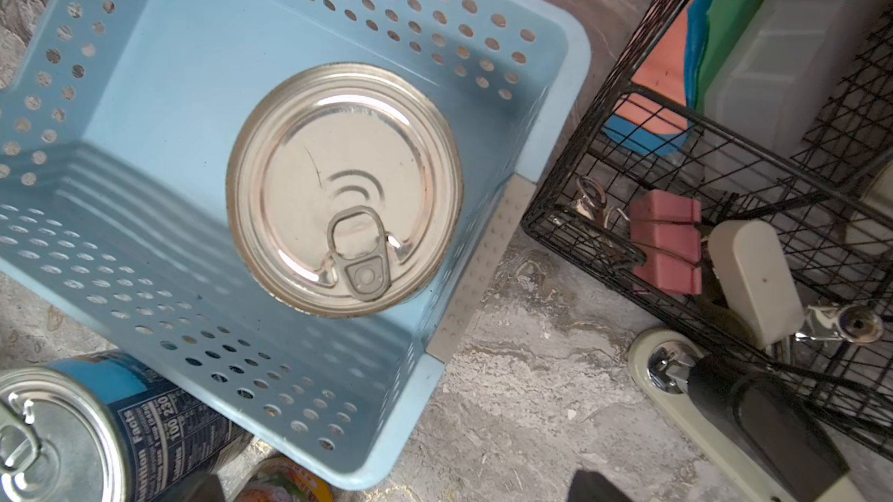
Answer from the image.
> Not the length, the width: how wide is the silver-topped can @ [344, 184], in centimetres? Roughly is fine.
Approximately 9 cm.
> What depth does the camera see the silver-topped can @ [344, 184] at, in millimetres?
Approximately 141 mm.
